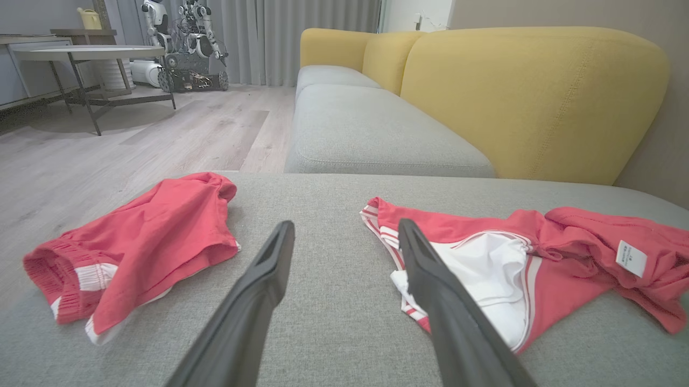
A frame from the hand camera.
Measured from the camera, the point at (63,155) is 127cm away.
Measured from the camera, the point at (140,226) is 28cm away.
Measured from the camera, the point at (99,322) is 17cm away.
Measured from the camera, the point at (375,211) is 33cm away.
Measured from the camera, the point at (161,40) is 274cm away.
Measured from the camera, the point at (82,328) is 20cm away.
